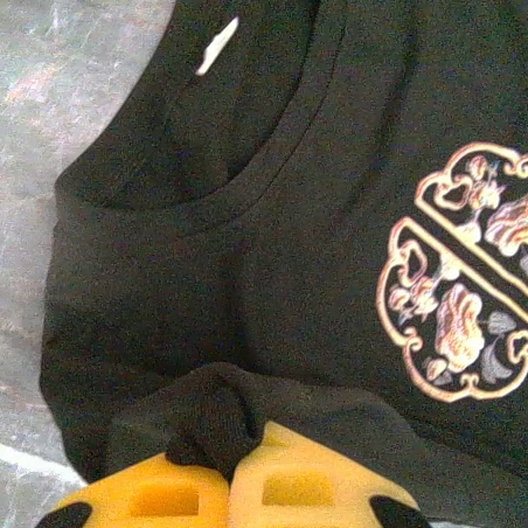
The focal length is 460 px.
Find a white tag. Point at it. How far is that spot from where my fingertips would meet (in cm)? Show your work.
Where the fingertips would meet: at (231, 445), depth ≈ 9.4 cm
White tag: at (222, 40), depth ≈ 21.0 cm
Ahead = object depth - fingertip depth = 21.0 - 9.4 = 11.6 cm
Right of the fingertips ≈ -0.3 cm
Down from the fingertips ≈ -14.3 cm
Total distance = √(ahead² + right² + down²) = √(11.6² + (-0.3)² + (-14.3)²) = 18.4 cm
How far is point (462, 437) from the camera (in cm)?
27.3
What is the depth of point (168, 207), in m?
0.21
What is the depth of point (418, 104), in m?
0.24
